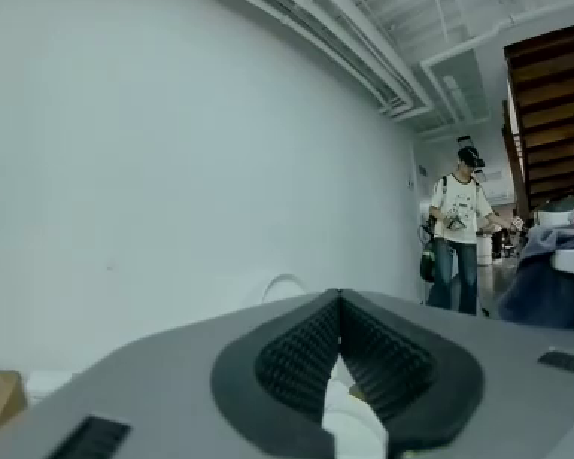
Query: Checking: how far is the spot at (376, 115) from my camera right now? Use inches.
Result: 75.8 in
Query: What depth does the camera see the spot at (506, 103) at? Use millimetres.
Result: 1531 mm
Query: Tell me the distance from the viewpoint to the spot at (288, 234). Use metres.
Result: 1.239 m
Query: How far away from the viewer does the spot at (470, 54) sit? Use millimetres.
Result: 1119 mm
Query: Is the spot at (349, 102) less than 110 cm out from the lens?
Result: no
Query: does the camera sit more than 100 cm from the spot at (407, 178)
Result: yes
